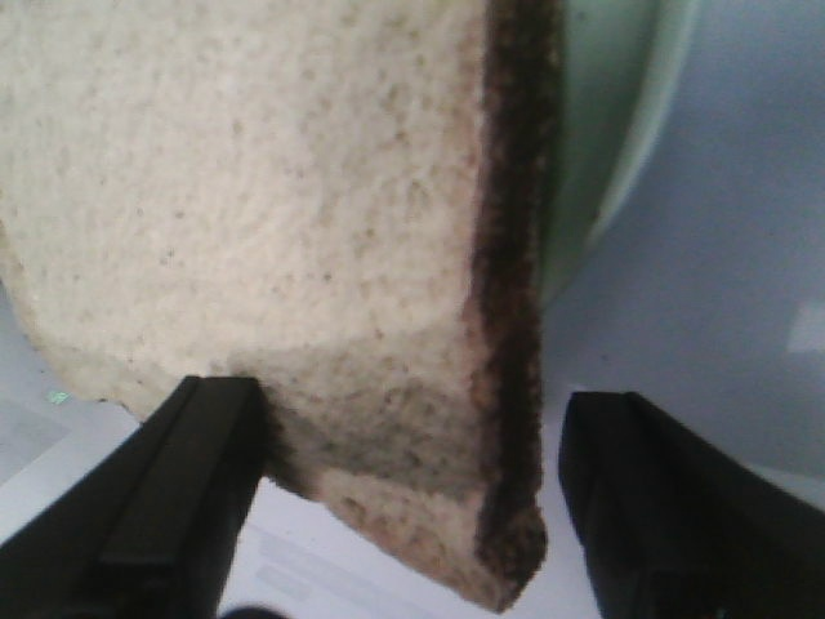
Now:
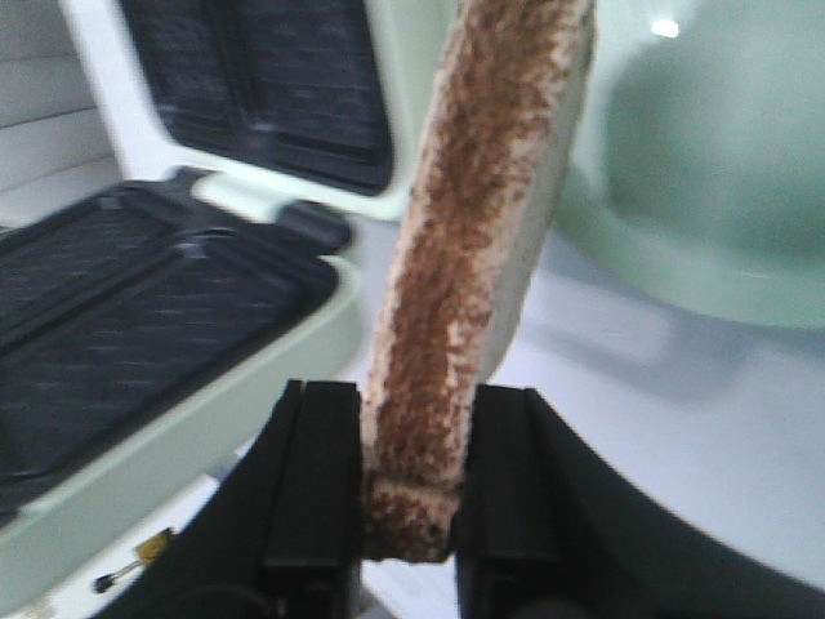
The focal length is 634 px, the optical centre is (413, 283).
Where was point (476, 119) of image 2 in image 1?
moved
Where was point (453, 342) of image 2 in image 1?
moved
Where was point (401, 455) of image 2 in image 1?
moved
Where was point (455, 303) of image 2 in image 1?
moved
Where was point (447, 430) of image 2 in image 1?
moved
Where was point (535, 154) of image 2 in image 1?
moved
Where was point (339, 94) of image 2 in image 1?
out of view
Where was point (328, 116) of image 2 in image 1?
out of view
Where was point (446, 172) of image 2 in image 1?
moved
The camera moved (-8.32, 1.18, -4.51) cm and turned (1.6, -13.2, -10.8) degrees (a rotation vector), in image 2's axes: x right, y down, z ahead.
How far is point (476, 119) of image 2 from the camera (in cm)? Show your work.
Match in image 1: it moved, so can't triangulate
Depth ≈ 8.4 cm
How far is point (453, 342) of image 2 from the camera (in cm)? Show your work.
Match in image 1: it moved, so can't triangulate
Depth ≈ 9.0 cm
